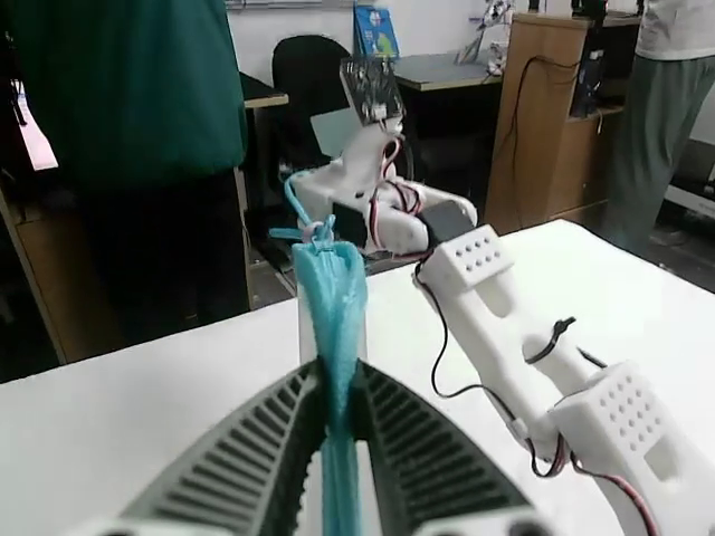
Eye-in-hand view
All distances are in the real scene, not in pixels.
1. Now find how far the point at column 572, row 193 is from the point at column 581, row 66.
47.2 centimetres
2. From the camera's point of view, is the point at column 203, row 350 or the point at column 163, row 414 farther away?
the point at column 203, row 350
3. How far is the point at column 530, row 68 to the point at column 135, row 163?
145.3 centimetres
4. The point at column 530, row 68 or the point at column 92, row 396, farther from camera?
the point at column 530, row 68
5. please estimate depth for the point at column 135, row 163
94.9 centimetres
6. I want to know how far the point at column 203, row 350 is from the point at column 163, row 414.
10.2 centimetres
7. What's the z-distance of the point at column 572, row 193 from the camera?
194.6 centimetres
